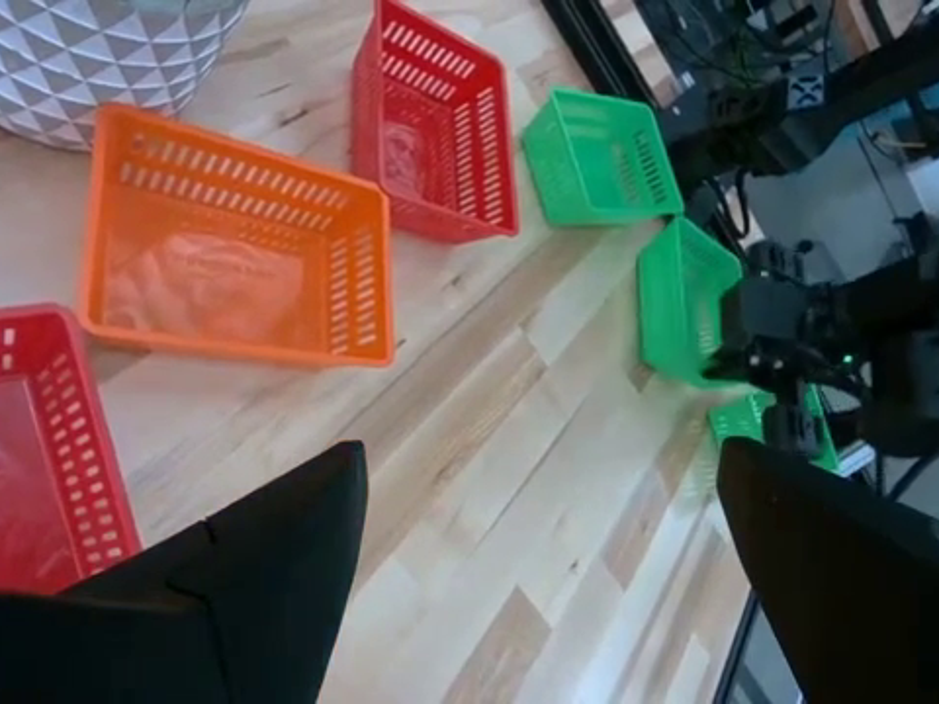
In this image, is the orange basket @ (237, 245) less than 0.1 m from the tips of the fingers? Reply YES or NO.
NO
